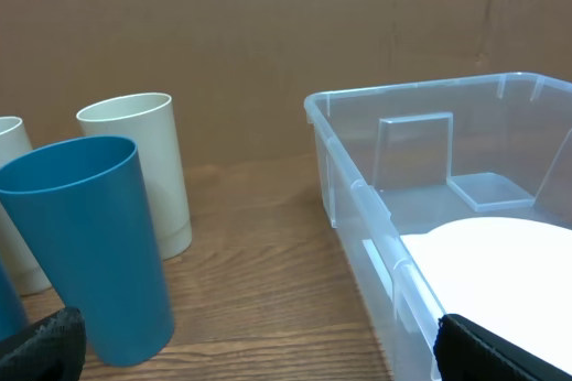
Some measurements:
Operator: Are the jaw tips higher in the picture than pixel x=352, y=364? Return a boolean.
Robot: True.
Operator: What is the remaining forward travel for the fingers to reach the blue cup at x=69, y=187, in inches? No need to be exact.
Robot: About 4in, forward only.
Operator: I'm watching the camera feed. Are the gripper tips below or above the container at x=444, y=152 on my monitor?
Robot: The gripper tips appear below the container at x=444, y=152 in the picture.
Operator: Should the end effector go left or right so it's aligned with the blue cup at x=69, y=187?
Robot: Should be left.
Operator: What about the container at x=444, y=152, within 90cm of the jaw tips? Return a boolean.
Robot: True
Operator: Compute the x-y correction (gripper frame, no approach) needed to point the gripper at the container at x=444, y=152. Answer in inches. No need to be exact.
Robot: Shift 9in right and 3in down.
